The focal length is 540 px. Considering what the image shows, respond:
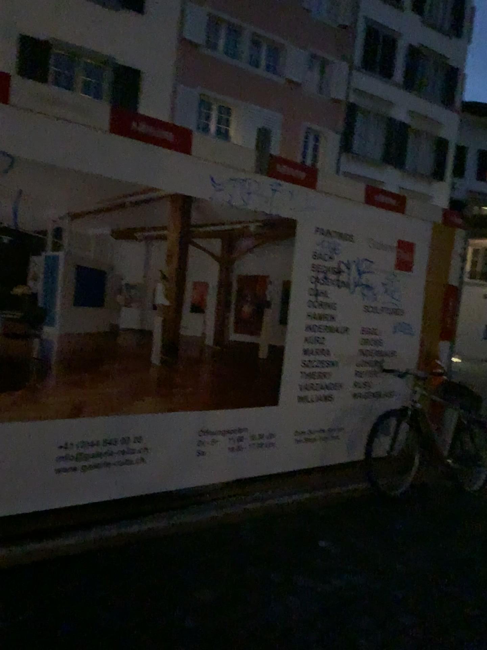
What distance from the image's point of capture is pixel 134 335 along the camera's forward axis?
3033mm

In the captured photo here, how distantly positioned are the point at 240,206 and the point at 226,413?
52.3 inches

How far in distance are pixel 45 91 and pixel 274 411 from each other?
7.79 feet

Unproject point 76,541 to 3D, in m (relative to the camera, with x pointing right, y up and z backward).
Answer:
(-0.86, -1.15, -2.77)

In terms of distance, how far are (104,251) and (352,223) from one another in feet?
6.46

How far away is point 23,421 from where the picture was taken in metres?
2.69

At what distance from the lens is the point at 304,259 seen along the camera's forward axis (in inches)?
147

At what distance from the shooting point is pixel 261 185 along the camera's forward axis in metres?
3.50

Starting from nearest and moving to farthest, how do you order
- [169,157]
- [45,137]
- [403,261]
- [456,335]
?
[45,137], [169,157], [403,261], [456,335]

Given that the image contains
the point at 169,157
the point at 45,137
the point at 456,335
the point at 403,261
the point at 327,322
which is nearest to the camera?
the point at 45,137

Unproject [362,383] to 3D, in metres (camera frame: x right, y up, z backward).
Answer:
(0.95, -0.52, -4.25)

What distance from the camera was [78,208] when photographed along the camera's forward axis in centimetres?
279

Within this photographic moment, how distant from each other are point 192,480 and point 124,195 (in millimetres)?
1761

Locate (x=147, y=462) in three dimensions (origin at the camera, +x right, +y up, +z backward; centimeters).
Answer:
(-56, -84, -315)

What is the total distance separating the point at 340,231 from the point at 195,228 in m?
1.24

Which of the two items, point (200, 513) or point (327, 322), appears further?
point (327, 322)

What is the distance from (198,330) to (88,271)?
769mm

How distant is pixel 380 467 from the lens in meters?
4.45

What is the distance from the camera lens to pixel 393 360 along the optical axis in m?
4.47

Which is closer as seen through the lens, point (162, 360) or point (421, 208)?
point (162, 360)

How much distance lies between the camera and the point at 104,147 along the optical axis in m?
2.83

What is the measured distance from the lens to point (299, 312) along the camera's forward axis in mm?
3707

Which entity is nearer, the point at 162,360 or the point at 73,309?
the point at 73,309
